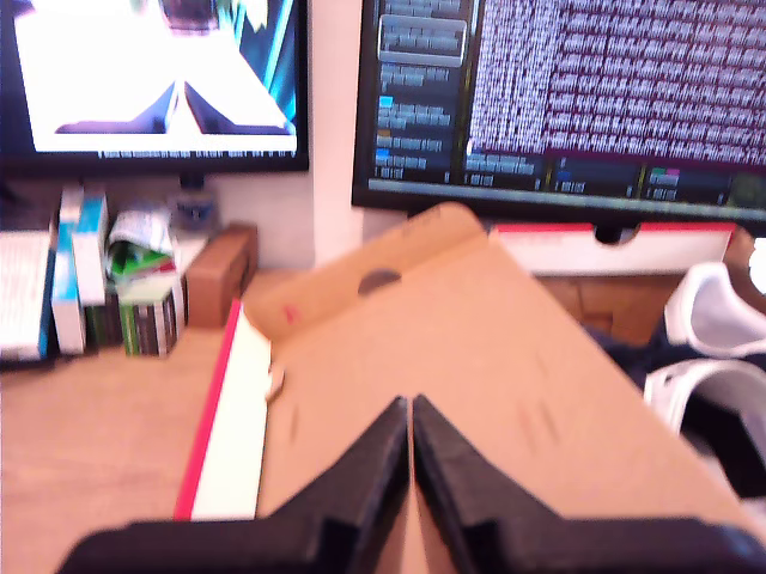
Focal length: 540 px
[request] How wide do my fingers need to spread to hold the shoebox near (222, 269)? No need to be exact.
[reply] 59 millimetres.
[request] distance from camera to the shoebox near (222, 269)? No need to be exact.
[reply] 495 millimetres.
